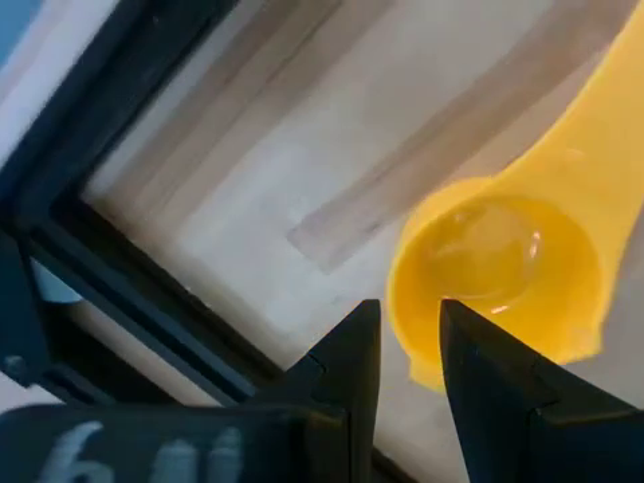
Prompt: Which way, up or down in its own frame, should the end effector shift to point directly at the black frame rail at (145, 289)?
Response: down

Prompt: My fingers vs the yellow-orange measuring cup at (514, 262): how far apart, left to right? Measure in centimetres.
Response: 4.3 cm to the right

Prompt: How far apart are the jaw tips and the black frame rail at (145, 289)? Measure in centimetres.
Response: around 12.1 cm

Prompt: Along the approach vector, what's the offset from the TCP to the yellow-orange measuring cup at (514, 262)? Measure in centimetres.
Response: around 5.9 cm

